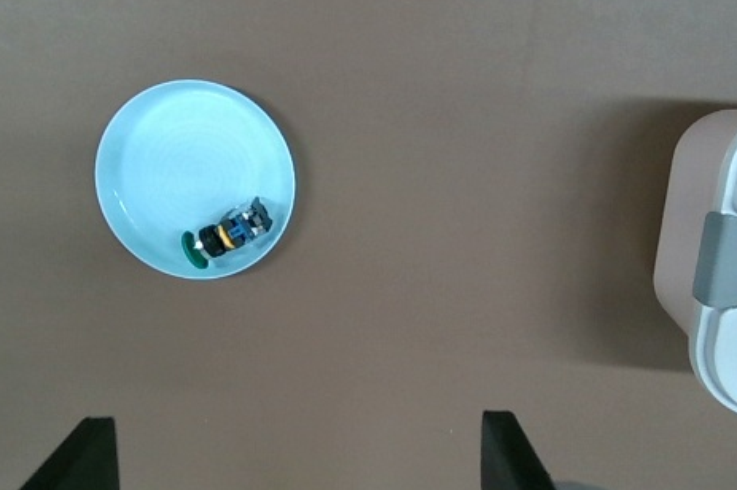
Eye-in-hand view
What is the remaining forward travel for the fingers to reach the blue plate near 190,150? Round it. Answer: The blue plate near 190,150 is 41 centimetres ahead.
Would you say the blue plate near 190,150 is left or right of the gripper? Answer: Left, that's it.
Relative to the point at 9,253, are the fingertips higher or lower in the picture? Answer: The fingertips are lower in the picture.
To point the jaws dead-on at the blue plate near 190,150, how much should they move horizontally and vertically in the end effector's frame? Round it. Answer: It's 13 centimetres to the left and 7 centimetres up.
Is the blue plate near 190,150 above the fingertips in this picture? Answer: Yes.
